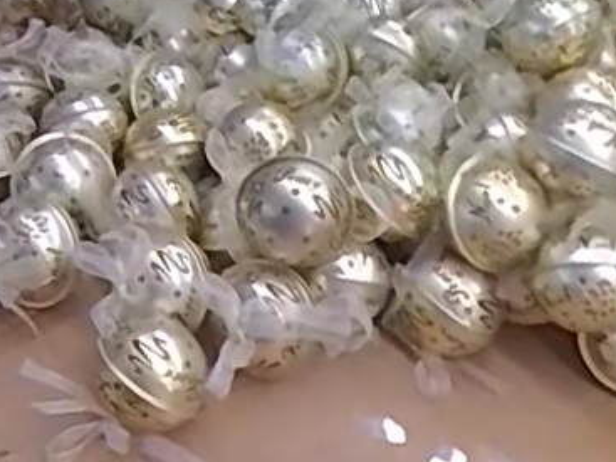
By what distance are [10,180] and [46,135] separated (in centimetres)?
3.5

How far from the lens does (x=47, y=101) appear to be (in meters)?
0.59

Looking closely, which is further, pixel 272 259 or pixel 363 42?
pixel 363 42

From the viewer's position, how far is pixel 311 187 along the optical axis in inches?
19.39

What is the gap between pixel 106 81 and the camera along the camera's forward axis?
0.62 m

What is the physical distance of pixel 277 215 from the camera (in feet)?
1.63

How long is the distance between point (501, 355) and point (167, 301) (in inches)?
7.45

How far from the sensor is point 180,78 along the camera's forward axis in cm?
63.7

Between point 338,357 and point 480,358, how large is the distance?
8.3cm

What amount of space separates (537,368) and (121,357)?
23.5cm

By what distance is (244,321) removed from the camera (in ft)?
1.59

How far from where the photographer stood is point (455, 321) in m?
0.53

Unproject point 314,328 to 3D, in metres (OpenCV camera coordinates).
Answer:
(0.002, 0.048, 0.499)

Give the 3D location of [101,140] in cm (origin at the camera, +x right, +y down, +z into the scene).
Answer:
(-12.5, -5.5, 57.8)

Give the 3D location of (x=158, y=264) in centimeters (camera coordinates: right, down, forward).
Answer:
(-7.8, 1.7, 49.9)

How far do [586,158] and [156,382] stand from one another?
0.24 m

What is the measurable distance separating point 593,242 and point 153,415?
9.34 inches

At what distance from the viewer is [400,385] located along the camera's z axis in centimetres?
53.3

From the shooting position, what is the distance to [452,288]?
0.53 meters

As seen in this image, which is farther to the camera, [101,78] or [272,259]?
[101,78]
